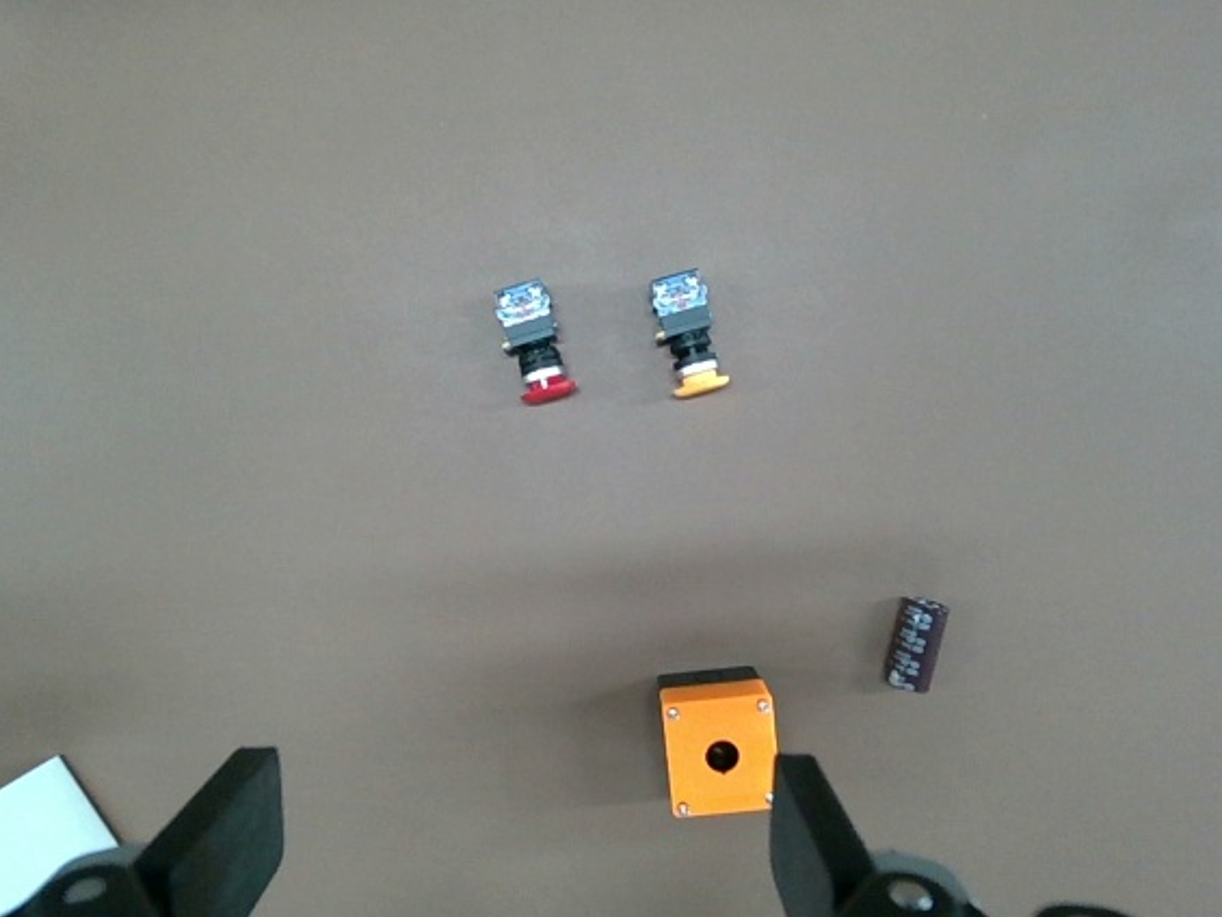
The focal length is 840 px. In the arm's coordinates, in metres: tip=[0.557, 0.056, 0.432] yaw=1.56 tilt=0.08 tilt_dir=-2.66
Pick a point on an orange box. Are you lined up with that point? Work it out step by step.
Orange box: at (716, 745)
Where the gripper would land: (593, 527)
Error right in the picture: about 0.082 m
Error up in the picture: about -0.143 m
Picture right, in the arm's axes = (cos(yaw), sin(yaw)) = (cos(1.56), sin(1.56)) = (0.011, 1.000)
Picture up, in the arm's axes = (-sin(yaw), cos(yaw)) = (-1.000, 0.011)
Move = error right * picture right + error up * picture up = 0.082 * (0.011, 1.000) + (-0.143) * (-1.000, 0.011) = (0.144, 0.080) m
New position = tip + move = (0.557, 0.056) + (0.144, 0.080) = (0.701, 0.136) m
Length of the move = sqrt(0.144^2 + 0.080^2) = 0.165 m
Lined up (within 0.02 m)? 0.165 >= 0.02, so no
